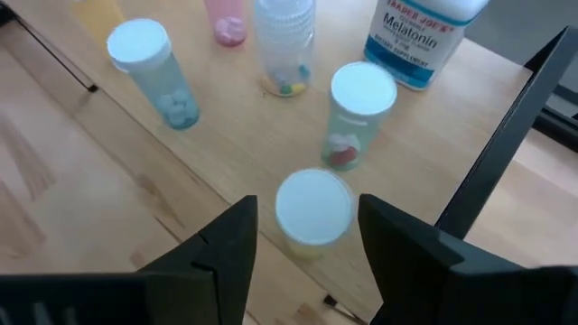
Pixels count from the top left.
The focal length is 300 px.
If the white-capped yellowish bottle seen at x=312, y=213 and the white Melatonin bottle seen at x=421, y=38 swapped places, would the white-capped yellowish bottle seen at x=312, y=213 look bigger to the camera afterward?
no

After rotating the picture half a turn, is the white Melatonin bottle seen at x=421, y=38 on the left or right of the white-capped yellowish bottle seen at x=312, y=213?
left

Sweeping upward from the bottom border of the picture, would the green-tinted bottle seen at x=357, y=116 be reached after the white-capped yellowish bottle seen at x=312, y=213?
yes

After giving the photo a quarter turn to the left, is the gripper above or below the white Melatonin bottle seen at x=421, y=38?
below

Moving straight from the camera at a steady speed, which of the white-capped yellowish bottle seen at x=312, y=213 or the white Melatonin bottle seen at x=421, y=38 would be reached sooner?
the white-capped yellowish bottle

